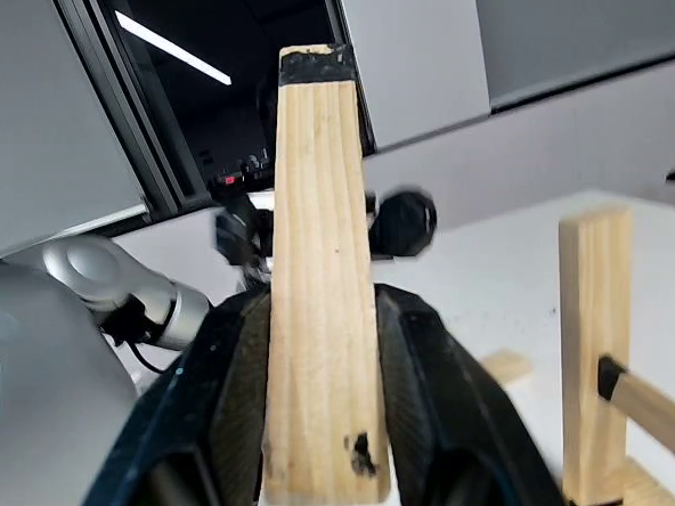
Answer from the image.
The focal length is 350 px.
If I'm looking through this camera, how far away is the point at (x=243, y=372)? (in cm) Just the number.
6.8
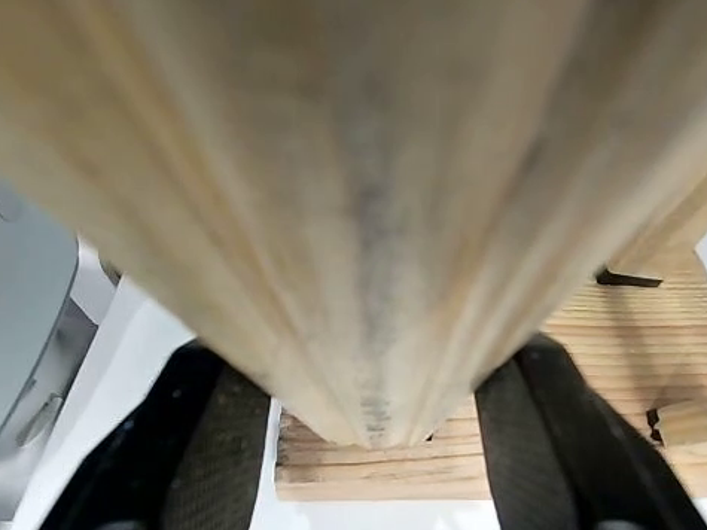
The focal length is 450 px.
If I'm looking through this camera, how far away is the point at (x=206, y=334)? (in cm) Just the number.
6.6
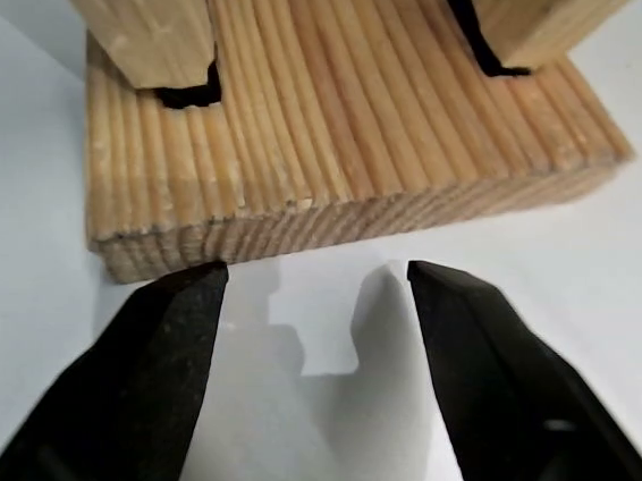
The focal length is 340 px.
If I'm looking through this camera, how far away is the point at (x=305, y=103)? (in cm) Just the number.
10.4
